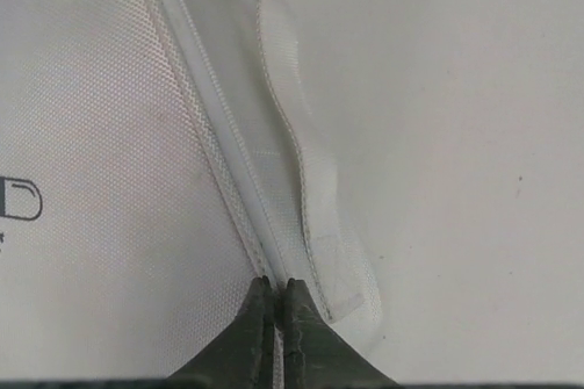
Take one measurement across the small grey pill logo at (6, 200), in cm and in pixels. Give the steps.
Actual size ≈ 1.6 cm
Opposite edges: (4, 216), (9, 178)
Apparent size = √((9 − 4)² + (216 − 178)²) = 38 px
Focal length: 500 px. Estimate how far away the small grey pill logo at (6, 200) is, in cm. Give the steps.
Distance = focal length × actual size / apparent size = 500 × 1.6 / 38 = 21.1 cm
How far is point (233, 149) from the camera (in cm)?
15.6
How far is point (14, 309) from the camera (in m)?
0.21
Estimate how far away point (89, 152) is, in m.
0.18
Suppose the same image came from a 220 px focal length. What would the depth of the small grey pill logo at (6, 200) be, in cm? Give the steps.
Distance = focal length × actual size / apparent size = 220 × 1.6 / 38 = 9.3 cm
